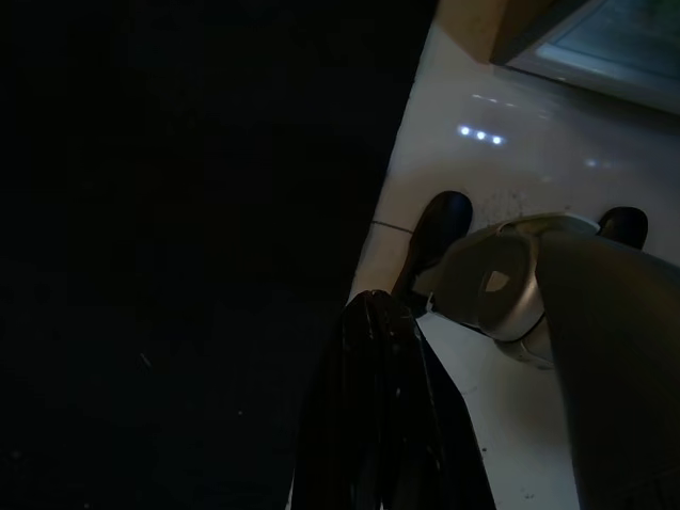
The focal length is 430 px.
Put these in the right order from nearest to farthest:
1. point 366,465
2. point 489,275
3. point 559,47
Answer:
point 366,465 → point 489,275 → point 559,47

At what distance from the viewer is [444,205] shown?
568 mm

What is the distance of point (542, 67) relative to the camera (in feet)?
1.726

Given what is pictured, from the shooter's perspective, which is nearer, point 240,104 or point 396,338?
point 396,338

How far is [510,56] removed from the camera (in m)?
0.525

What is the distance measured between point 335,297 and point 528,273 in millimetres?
388

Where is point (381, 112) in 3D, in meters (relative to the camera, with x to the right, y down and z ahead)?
(0.055, -0.188, 0.562)

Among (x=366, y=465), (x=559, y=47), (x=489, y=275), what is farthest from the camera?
(x=559, y=47)

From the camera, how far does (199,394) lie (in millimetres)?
586

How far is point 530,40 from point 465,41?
96mm

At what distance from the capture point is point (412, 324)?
89mm

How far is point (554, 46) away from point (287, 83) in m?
0.318

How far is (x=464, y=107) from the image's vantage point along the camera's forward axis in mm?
562

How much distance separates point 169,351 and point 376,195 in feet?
1.158

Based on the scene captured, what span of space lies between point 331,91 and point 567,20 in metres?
0.275

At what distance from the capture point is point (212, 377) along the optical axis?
0.584 meters

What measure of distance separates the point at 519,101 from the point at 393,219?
22.5 cm

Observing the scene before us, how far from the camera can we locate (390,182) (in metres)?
0.582

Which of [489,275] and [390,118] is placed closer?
[489,275]

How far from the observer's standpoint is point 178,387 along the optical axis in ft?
1.913

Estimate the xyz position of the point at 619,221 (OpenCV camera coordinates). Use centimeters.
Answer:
(38.6, -4.6, 58.0)

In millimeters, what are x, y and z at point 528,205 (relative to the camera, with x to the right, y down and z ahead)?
(264, -69, 591)
